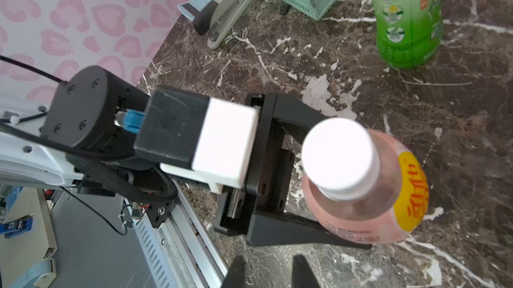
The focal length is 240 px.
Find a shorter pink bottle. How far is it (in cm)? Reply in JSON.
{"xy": [364, 180], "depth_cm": 9.4}
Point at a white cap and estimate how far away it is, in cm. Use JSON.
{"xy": [340, 159], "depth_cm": 9.6}
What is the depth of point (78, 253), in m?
0.56
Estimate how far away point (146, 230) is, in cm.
45.7
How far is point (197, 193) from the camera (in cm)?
42.1
